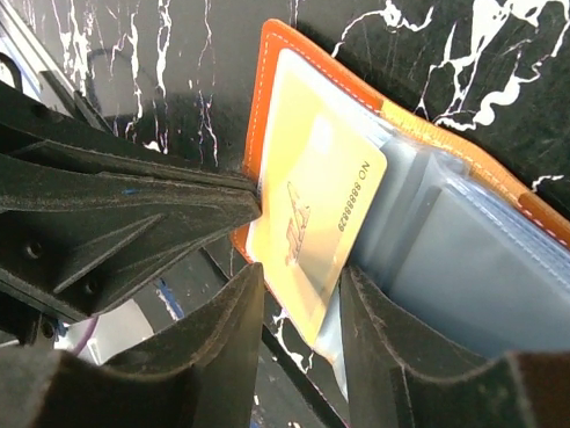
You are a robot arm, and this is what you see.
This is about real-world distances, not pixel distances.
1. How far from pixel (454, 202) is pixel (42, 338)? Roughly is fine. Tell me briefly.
approx 6 inches
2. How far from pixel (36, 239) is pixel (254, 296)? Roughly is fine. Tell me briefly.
approx 3 inches
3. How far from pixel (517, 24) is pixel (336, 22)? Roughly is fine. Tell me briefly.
approx 2 inches
